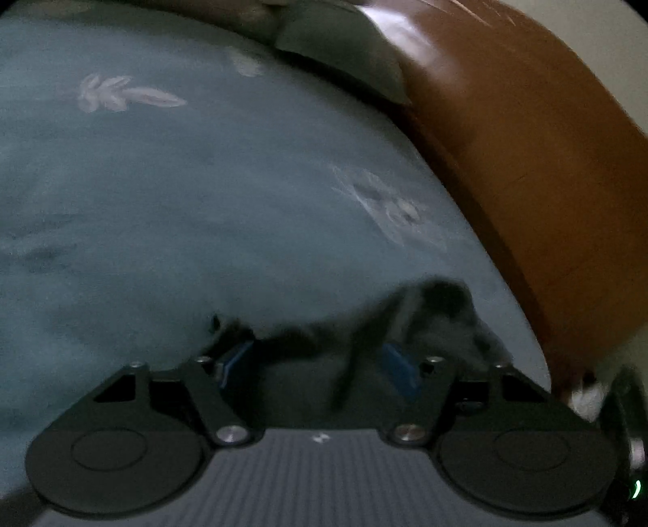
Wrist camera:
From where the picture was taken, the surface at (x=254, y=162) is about 26.4 centimetres away.
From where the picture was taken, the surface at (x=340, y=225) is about 29.5 centimetres away.
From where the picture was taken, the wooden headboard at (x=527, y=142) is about 57.1 centimetres away.
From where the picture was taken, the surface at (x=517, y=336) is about 46.9 centimetres away.
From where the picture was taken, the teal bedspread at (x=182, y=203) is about 18.6 centimetres away.
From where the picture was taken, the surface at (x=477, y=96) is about 64.9 centimetres away.
